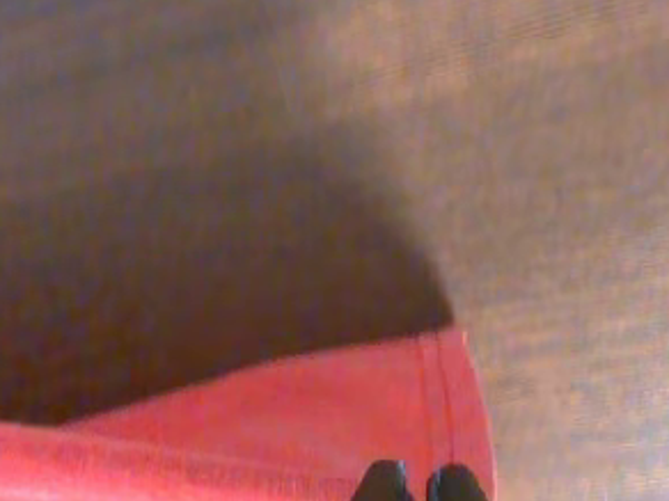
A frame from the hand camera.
Question: Measure pixel [431, 289] to pixel [493, 481], straight line. Answer in centimeters. Format: JSON
Answer: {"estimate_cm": 6.6}

Question: Please tell me the depth of pixel [580, 136] as seen from the camera. Answer in centimeters. Format: JSON
Answer: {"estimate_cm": 23.1}

Question: How far into the scene is pixel [493, 481], counting from the camera? Answer in centimeters. Format: JSON
Answer: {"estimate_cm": 24.1}

Question: Tell me how far into the scene pixel [365, 325] sits, measured from the camera. Answer in centimeters. Format: JSON
Answer: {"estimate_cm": 25.5}

Question: How far apart, point to point, are pixel [296, 236] and pixel [365, 325]? Answer in centimeters. Format: JSON
Answer: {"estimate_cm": 3.9}

Question: Which one is more in the foreground, pixel [640, 78] or pixel [296, 236]? Format: JSON
Answer: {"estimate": "pixel [640, 78]"}

Question: Say whether pixel [431, 289] is located less than 10 centimetres from the camera that shot this. Format: JSON
Answer: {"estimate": false}

